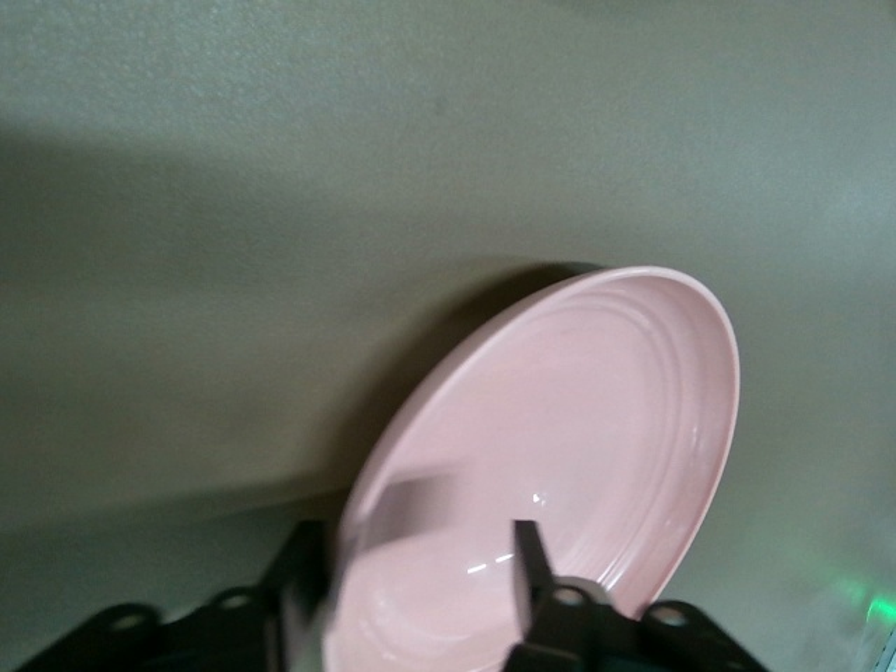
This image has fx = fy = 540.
How far does the hand need to go straight ahead to be even with the pink plate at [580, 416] in centimetres? Round it. Reply in plain English.

Something like 5 cm.

With depth held fixed, what translation aligns the gripper with the pink plate in centimetres? Round it. Reply in plain English.

Shift 6 cm right and 3 cm up.

